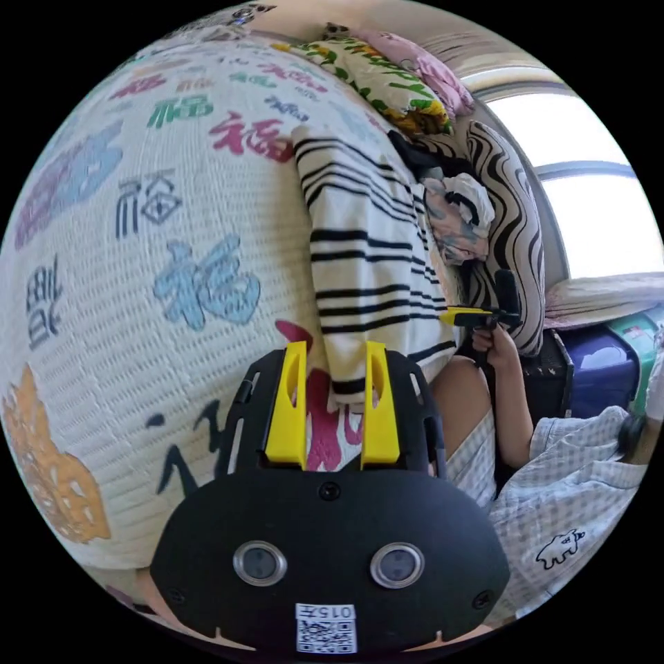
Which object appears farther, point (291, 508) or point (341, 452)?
point (341, 452)

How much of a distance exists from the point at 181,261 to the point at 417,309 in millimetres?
281

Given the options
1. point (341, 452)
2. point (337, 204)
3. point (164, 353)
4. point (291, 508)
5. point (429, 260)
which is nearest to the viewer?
point (291, 508)

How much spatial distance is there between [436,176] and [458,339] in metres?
0.488

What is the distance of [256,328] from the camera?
14.5 centimetres

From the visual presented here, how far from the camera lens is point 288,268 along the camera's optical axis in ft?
0.543

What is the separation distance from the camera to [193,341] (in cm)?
11.5

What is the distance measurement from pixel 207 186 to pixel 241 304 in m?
0.116

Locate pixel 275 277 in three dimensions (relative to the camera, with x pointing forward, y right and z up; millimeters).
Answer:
(158, -51, 53)

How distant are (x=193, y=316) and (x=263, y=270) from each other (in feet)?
0.221

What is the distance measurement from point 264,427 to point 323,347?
0.389 ft

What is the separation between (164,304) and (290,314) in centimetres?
10.1

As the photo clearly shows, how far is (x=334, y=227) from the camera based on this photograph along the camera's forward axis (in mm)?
157

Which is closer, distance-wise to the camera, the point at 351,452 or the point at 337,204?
the point at 337,204

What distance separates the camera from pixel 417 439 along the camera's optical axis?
65mm

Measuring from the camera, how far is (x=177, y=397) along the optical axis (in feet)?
0.342

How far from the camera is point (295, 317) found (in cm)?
16.8

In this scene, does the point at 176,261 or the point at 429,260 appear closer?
the point at 176,261

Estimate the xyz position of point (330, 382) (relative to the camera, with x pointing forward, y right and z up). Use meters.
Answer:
(0.186, -0.005, -0.041)

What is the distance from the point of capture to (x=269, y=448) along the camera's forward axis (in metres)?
0.063

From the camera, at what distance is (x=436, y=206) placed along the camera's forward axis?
40.6 cm

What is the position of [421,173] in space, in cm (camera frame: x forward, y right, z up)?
(41.8, 25.6, 49.3)

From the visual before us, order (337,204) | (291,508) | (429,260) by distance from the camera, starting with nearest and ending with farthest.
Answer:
1. (291,508)
2. (337,204)
3. (429,260)
